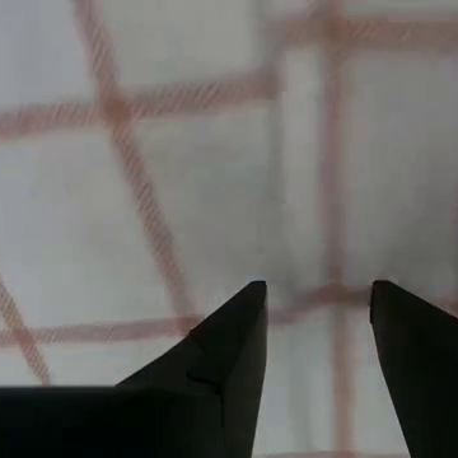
my fingertips and the towel at [197, 166], less than 2 cm apart? Write 1 for yes and 0 for no.

0

